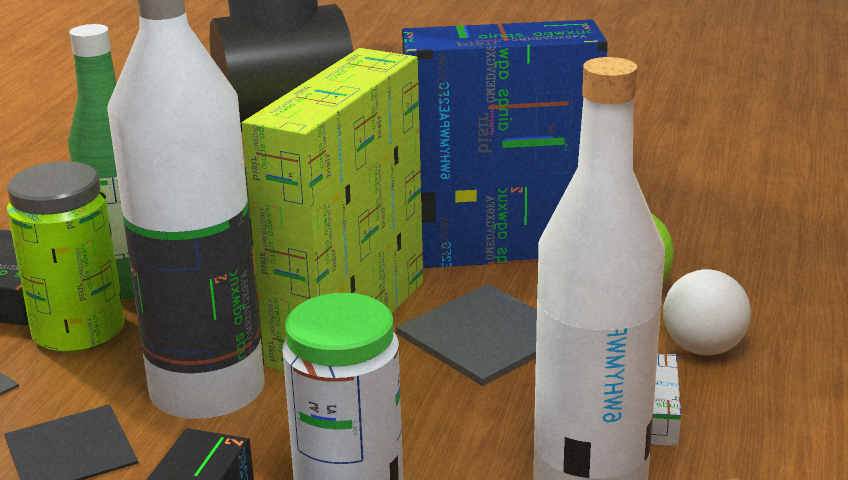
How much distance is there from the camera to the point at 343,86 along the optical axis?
0.968 m

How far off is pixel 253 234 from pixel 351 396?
212 millimetres

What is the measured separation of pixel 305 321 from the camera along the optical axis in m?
0.797

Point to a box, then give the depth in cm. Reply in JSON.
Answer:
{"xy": [336, 189], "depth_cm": 94.4}

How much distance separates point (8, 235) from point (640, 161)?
0.629 meters

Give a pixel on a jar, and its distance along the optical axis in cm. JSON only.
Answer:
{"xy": [65, 256], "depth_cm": 98.5}

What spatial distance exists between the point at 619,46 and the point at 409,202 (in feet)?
2.232

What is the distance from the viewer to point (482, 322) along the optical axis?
1.046 metres

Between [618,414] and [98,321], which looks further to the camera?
[98,321]

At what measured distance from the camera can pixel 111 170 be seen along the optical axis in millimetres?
1050

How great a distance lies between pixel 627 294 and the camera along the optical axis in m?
0.753

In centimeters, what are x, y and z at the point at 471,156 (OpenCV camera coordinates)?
(4.0, -7.1, 109.5)

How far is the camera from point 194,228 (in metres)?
0.877

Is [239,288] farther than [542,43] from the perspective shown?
No

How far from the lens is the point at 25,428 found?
93.7cm

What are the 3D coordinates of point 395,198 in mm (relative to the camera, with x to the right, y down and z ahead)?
(-23, -33, 1037)

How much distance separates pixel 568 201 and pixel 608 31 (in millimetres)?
995

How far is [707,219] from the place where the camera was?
1.215 meters
